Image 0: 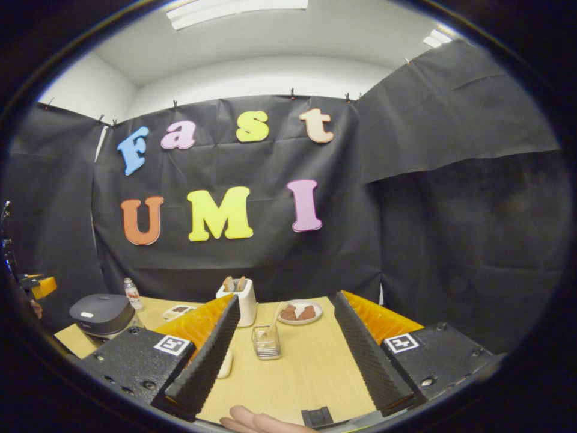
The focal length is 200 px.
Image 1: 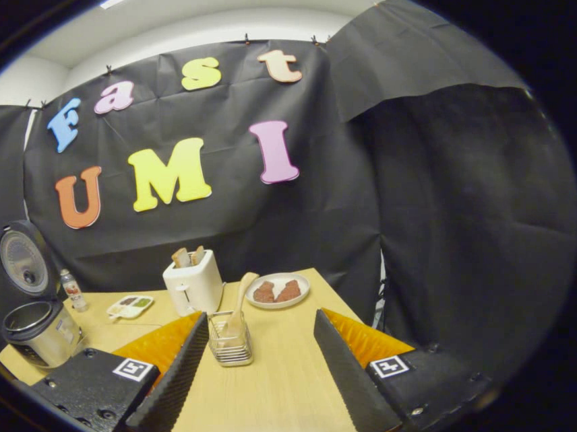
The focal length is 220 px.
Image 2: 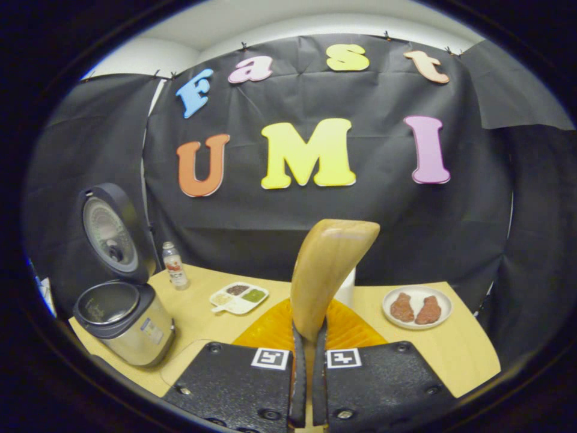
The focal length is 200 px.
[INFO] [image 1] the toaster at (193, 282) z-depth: 49 centimetres.
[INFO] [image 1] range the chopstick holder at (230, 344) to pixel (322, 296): 32 centimetres.
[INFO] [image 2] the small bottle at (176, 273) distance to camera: 55 centimetres.
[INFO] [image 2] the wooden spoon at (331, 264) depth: 8 centimetres.
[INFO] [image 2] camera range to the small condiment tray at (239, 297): 52 centimetres.
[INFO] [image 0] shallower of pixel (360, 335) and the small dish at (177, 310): Pixel (360, 335).
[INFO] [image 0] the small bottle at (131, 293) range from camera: 58 centimetres.
